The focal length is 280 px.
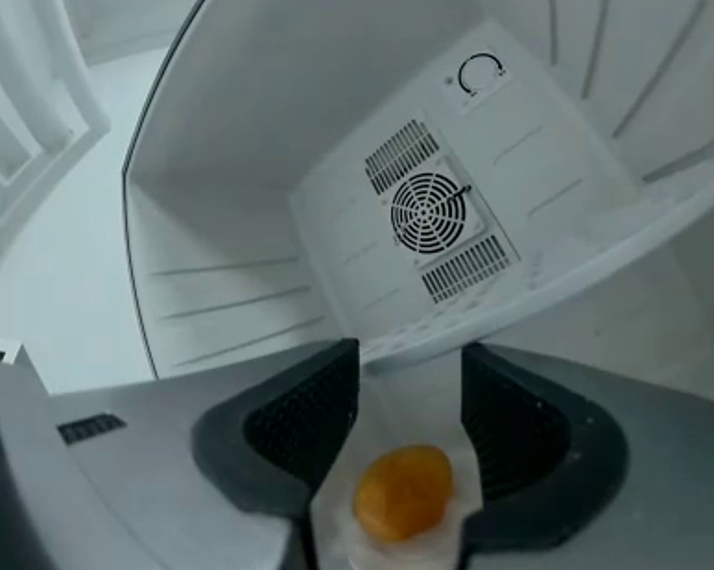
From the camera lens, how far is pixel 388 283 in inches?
11.82

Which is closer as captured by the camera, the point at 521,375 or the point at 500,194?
the point at 521,375

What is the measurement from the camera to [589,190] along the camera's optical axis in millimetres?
164

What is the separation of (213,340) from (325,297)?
5.59 inches

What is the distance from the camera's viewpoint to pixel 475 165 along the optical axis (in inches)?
8.57

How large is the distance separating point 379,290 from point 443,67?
0.248 m

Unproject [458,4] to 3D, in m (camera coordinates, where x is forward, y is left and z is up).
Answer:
(0.152, -0.081, 0.242)

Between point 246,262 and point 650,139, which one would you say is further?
point 246,262

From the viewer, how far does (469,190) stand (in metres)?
0.226

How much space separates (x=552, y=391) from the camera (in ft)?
0.215

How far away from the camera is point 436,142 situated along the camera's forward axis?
0.236 metres

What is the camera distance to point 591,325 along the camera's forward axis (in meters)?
0.189

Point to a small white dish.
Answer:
[397,559]

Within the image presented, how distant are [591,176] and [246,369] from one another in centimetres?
25.4

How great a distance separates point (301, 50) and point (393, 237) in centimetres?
19.4

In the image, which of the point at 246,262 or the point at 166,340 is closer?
the point at 166,340

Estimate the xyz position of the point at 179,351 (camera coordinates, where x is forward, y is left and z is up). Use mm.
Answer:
(224, 146, -60)

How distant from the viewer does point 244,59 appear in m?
0.162
